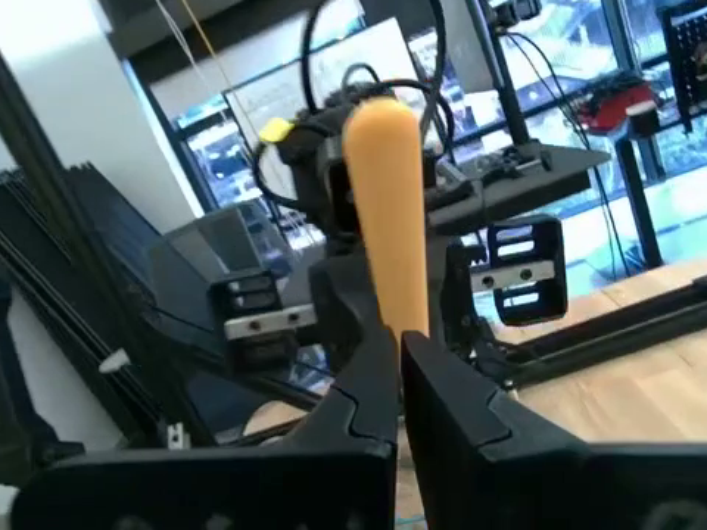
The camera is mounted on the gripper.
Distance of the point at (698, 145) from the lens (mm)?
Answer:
roughly 3134 mm
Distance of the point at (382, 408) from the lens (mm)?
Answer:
roughly 68 mm
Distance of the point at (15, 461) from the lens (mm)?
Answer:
roughly 635 mm
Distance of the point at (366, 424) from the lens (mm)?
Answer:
roughly 63 mm
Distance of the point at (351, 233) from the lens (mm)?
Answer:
roughly 274 mm
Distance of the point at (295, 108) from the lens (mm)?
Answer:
roughly 3019 mm
